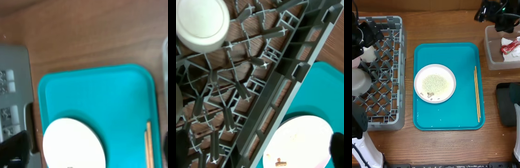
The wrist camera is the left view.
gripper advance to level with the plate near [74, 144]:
8.5 inches
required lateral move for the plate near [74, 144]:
left
